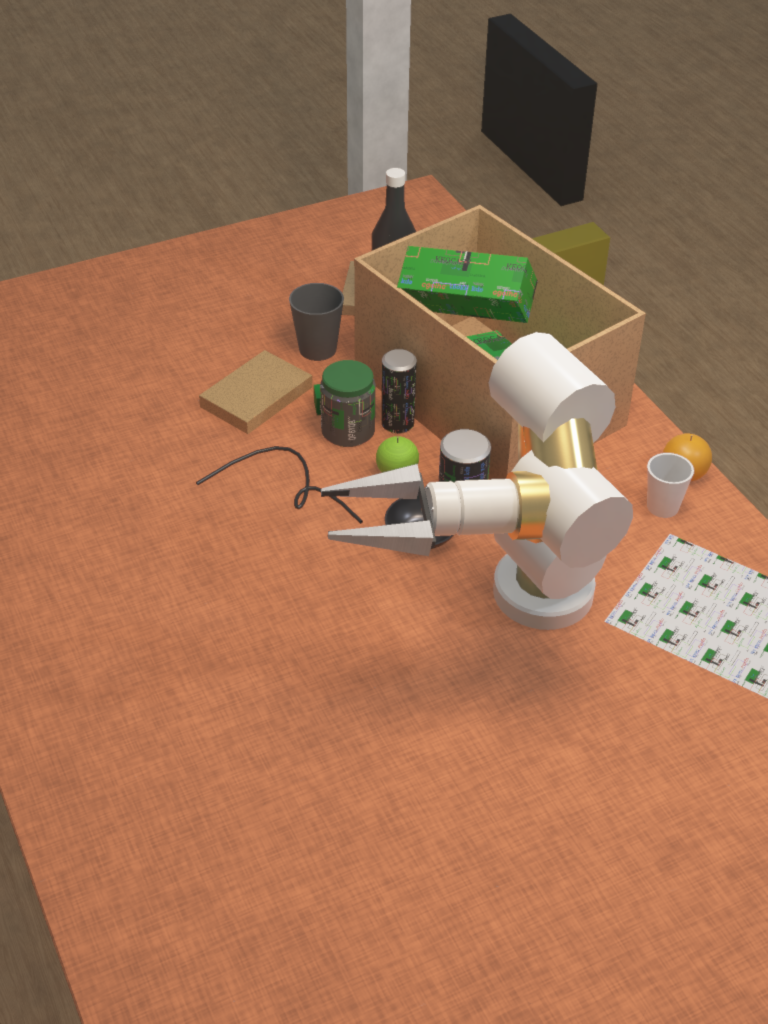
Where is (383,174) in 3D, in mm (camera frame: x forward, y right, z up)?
(3389, -1, 804)

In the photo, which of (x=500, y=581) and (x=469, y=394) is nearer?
(x=500, y=581)

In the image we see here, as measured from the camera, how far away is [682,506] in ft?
7.051

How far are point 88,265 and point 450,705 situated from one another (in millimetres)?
1190

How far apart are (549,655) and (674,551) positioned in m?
0.283

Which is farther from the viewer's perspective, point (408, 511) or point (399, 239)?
point (399, 239)

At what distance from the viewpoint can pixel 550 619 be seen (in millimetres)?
1948

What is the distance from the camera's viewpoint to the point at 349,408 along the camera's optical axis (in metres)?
2.178

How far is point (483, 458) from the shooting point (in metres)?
2.064

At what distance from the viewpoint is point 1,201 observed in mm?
4509

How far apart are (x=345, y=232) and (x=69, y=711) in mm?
1191

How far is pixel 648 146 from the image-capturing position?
479.8cm

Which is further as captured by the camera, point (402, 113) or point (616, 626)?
point (402, 113)

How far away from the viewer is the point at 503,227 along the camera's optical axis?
2.310 m

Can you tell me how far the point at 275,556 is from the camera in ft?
6.773

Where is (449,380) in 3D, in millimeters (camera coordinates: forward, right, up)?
(2159, 99, 199)

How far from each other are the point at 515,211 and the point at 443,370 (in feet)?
8.102
